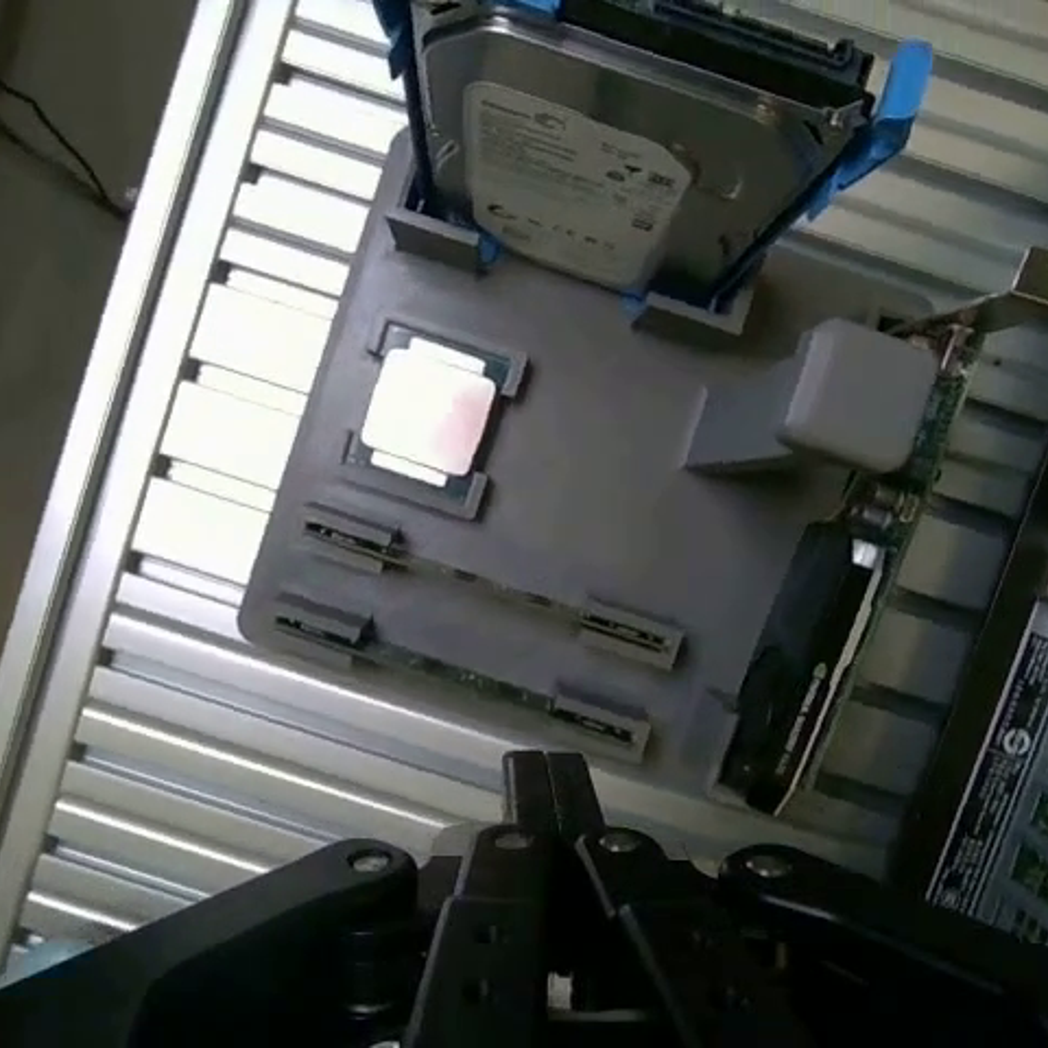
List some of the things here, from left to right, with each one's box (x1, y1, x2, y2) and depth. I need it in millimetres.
- gray plastic block: [240, 153, 928, 795], 330 mm
- silver CPU processor: [410, 0, 871, 299], 210 mm
- gray plastic block: [688, 319, 939, 474], 189 mm

